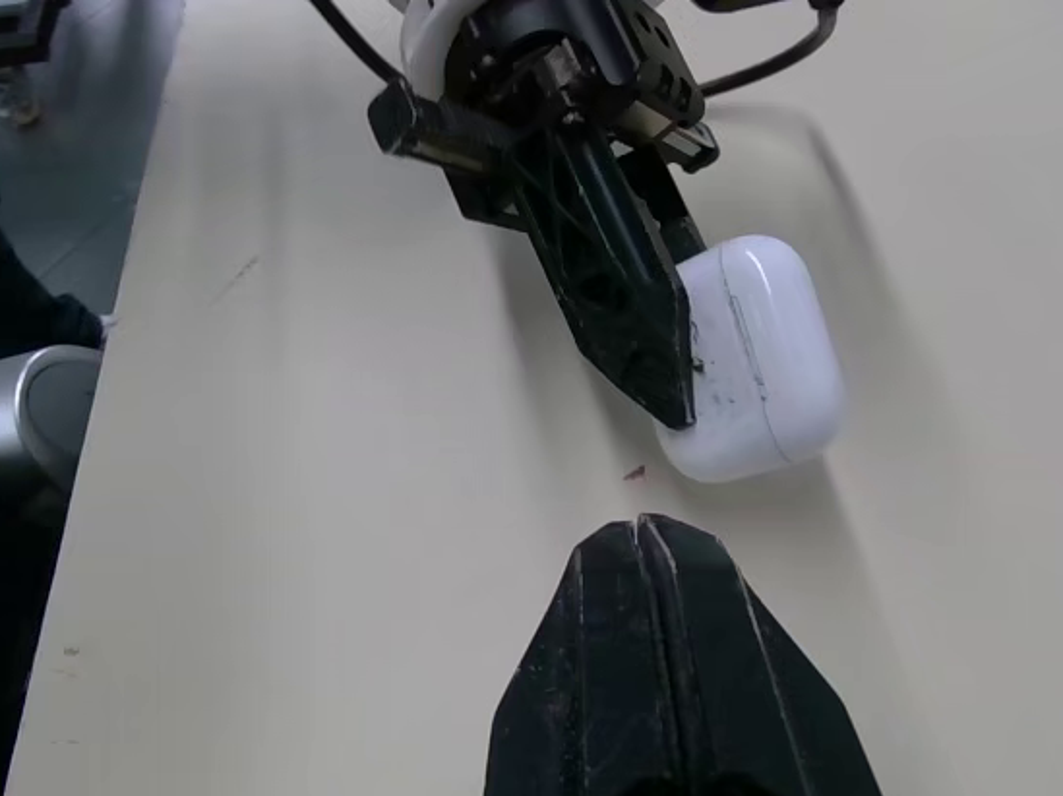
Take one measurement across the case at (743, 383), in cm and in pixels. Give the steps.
Actual size ≈ 5.2 cm
Edges: (705, 250), (769, 472)
Apparent size = sqrt((769 - 705)^2 + (472 - 250)^2) = 231 px
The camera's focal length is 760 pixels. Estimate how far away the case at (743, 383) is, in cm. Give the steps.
Distance = focal length * actual size / apparent size = 760 * 5.2 / 231 = 17.1 cm
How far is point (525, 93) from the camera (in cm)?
17.1
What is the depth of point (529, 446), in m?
0.224
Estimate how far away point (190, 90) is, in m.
0.310
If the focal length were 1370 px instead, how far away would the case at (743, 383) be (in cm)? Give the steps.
Distance = focal length * actual size / apparent size = 1370 * 5.2 / 231 = 30.8 cm
